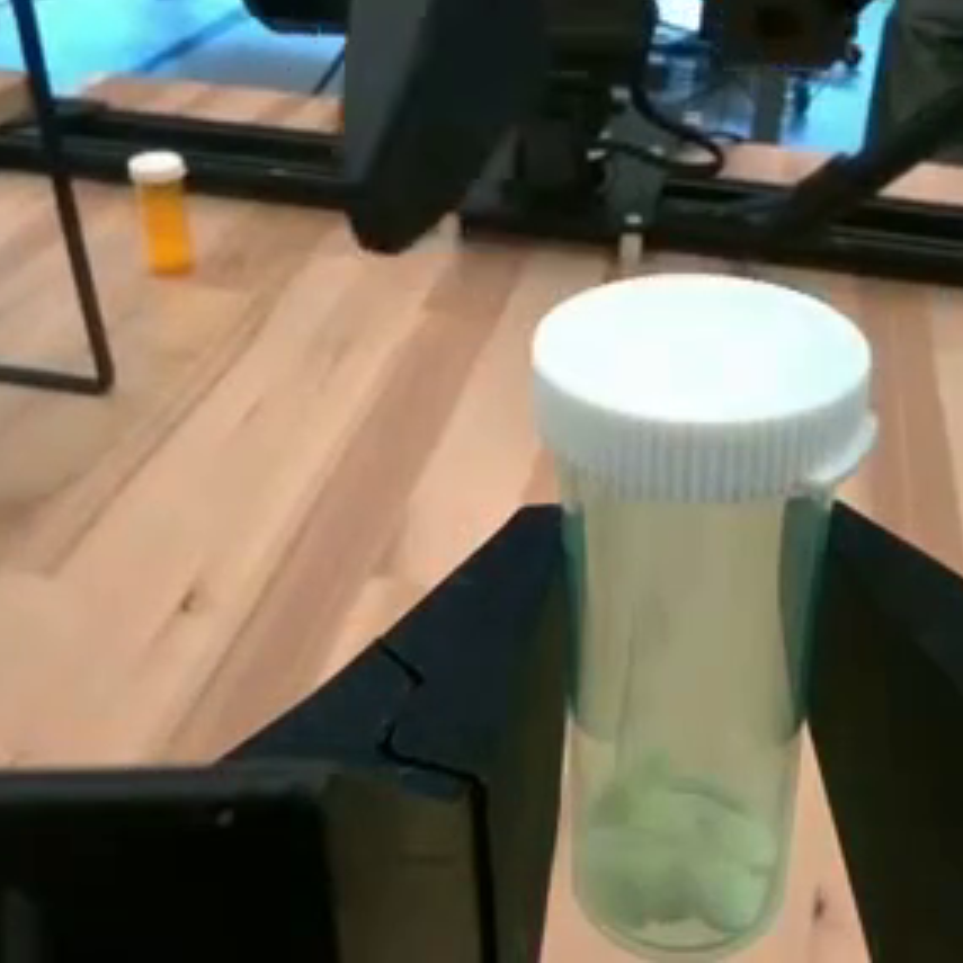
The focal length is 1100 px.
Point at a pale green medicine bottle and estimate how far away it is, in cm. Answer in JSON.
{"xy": [701, 369], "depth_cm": 8.1}
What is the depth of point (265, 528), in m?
0.424
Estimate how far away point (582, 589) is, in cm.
9.1
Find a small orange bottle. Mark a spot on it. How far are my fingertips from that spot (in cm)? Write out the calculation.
Where the fingertips would meet: at (673, 557), depth ≈ 11.0 cm
Small orange bottle: at (160, 170), depth ≈ 55.9 cm
Forward = object depth − fingertip depth = 55.9 − 11.0 = 44.9 cm
Right of the fingertips ≈ -22.1 cm
Down from the fingertips ≈ -11.9 cm
Total distance = √(forward² + right² + down²) = √(44.9² + (-22.1)² + (-11.9)²) = 51.4 cm
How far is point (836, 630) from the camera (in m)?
0.088
